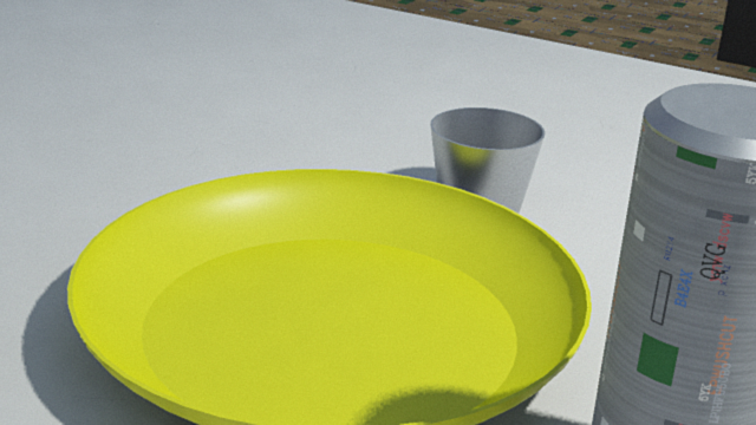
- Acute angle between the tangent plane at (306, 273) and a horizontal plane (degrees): 0
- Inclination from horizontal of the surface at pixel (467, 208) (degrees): 57
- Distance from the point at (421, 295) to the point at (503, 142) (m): 0.124
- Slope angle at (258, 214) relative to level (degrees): 39
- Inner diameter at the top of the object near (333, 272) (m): 0.197
